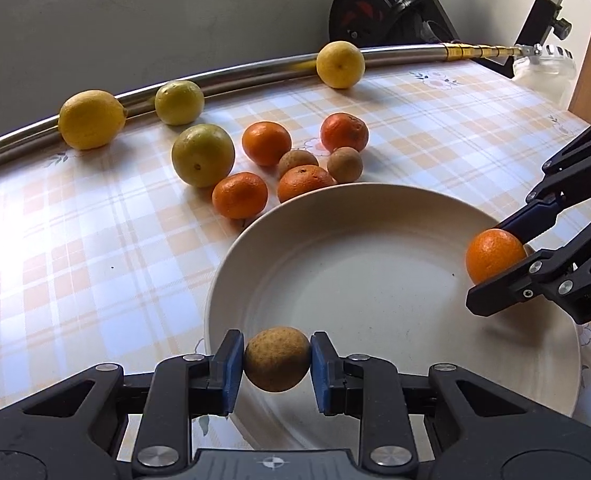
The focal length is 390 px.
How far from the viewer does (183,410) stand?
7.6 centimetres

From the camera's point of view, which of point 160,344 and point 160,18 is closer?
point 160,344

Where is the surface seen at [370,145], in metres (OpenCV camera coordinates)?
(0.067, -0.084, 0.340)

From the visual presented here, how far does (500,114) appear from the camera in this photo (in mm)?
411

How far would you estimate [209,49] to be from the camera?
1.31 m

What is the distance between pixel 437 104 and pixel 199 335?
1.195ft

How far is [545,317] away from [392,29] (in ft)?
3.87

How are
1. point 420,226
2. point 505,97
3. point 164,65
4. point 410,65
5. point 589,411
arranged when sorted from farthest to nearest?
point 164,65 → point 410,65 → point 505,97 → point 420,226 → point 589,411

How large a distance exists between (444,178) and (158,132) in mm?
262

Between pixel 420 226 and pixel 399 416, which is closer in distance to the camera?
pixel 399 416

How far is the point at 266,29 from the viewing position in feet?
4.47

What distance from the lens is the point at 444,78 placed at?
481 mm

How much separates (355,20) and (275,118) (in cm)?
111.1

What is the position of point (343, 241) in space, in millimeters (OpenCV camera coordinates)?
(30, 1, 244)

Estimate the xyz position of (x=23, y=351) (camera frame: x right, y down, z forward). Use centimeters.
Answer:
(-15.5, 6.4, 18.1)

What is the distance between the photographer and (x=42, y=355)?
181 mm

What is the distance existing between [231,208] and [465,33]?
1.35m

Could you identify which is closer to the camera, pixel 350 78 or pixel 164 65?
pixel 350 78

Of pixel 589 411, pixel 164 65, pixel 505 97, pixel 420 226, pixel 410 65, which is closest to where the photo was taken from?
pixel 589 411

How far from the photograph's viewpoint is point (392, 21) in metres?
1.09

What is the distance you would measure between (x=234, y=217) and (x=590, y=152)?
22.2cm

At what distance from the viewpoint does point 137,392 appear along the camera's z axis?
9.0cm

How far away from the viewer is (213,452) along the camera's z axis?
60mm
